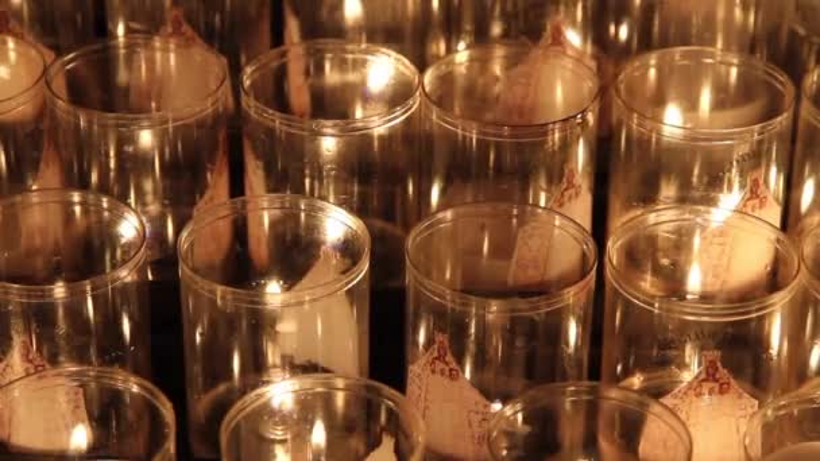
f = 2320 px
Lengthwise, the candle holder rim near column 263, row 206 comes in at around 6.5 cm.
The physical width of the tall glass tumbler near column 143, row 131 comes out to 6.9 cm.
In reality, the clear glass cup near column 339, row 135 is 7.2 cm wide.
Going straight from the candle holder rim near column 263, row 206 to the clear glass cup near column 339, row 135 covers 3.7 cm.
